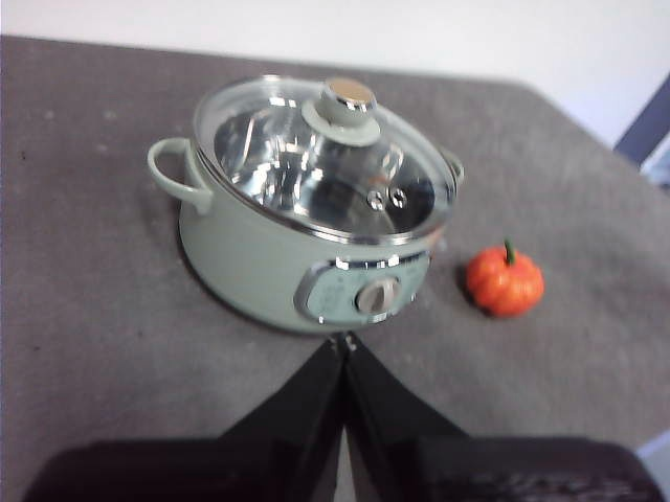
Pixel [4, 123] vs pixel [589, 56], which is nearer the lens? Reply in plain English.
Pixel [4, 123] and pixel [589, 56] differ in depth, and the closer of them is pixel [4, 123].
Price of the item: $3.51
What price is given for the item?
$3.51
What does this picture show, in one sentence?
It shows a gripper in front of a light green electric pot and a small orange pumpkin on a dark surface.
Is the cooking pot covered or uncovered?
Covered with its lid
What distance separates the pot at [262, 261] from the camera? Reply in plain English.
The z-distance from the camera to the pot at [262, 261] is 14.6 inches.
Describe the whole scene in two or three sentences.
A pale green electric cooking pot with a clear lid sits on a dark grey surface, with a small orange pumpkin to its right. The dark jaws of a gripper reach in from the bottom of the view. A pale area is visible beyond the far edge of the surface.
